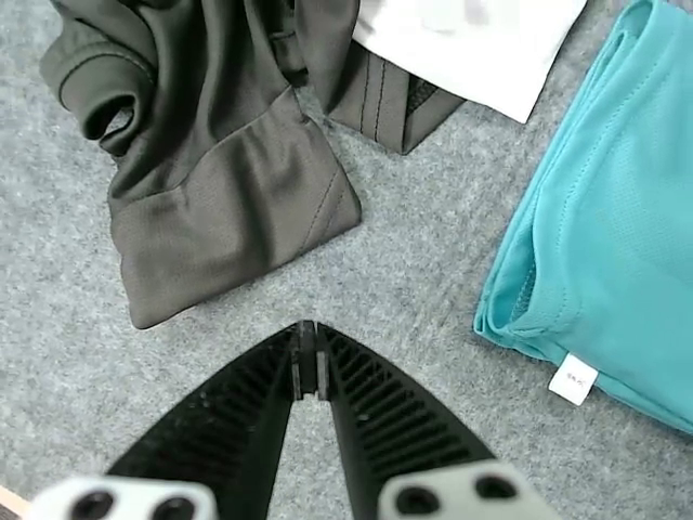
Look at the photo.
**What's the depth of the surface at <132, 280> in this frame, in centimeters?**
18.4

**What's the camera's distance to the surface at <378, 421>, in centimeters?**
9.4

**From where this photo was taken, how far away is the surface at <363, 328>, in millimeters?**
212

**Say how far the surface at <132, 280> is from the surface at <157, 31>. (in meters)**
0.089

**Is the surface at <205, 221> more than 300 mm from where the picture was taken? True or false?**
false

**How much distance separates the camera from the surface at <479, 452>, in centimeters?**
8.4

